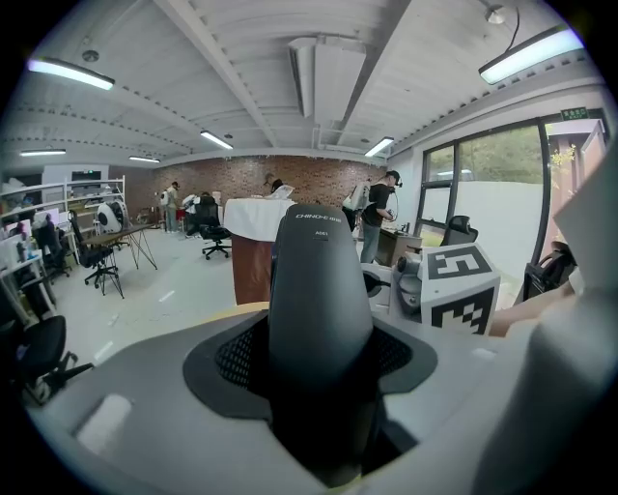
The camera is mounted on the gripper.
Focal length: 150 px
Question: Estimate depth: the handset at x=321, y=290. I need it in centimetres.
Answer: 9.0 centimetres

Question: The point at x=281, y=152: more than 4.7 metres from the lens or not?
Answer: no

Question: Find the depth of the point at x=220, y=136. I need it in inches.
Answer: 105.6 inches

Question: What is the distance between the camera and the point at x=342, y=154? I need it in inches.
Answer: 144.2 inches

